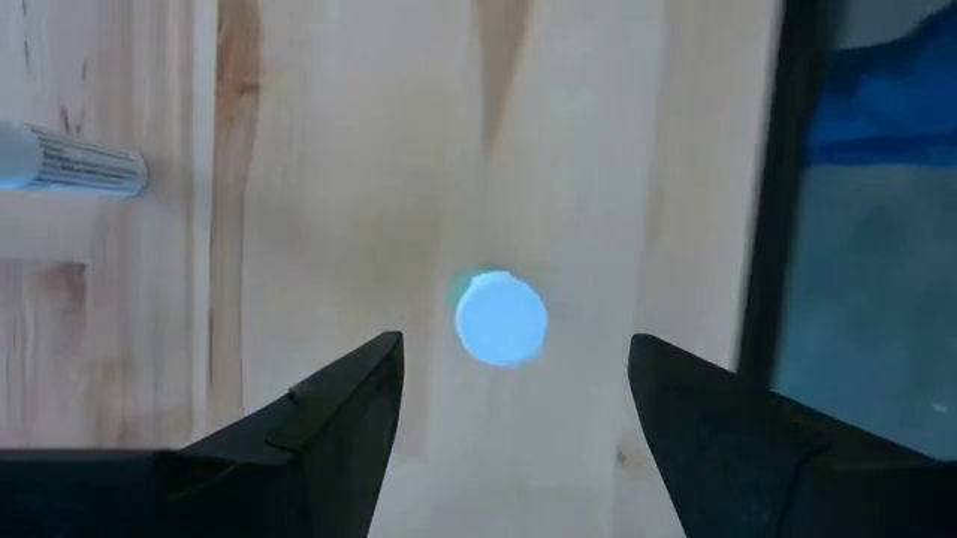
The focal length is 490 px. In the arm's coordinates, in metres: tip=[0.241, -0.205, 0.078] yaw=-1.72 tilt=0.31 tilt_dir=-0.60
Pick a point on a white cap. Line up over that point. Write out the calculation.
White cap: pixel (500, 308)
Spot straight below the gripper: (486, 314)
Error right in the image ≈ 0.005 m
Error up in the image ≈ 0.002 m
Image right, in the arm's axes = (cos(yaw), sin(yaw)) = (cos(-1.72), sin(-1.72)) = (-0.149, -0.989)
Image up, in the arm's axes = (-sin(yaw), cos(yaw)) = (0.989, -0.149)
Move = error right × image right + error up × image up = 0.005 × (-0.149, -0.989) + 0.002 × (0.989, -0.149) = (0.001, -0.005) m
New position = tip + move = (0.241, -0.205) + (0.001, -0.005) = (0.242, -0.210) m
Distance to move = √(0.001² + (-0.005)²) = 0.005 m
Lined up to begin with (within 0.02 m)? 0.005 < 0.02, so yes
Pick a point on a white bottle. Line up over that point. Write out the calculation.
White bottle: pixel (51, 162)
Spot straight below the gripper: (486, 314)
Error right in the image ≈ -0.125 m
Error up in the image ≈ 0.048 m
Image right, in the arm's axes = (cos(yaw), sin(yaw)) = (cos(-1.72), sin(-1.72)) = (-0.149, -0.989)
Image up, in the arm's axes = (-sin(yaw), cos(yaw)) = (0.989, -0.149)
Move = error right × image right + error up × image up = -0.125 × (-0.149, -0.989) + 0.048 × (0.989, -0.149) = (0.066, 0.116) m
New position = tip + move = (0.241, -0.205) + (0.066, 0.116) = (0.307, -0.089) m
Distance to move = √(0.066² + 0.116²) = 0.133 m
Lined up to begin with (within 0.02 m)? 0.133 ≥ 0.02, so no
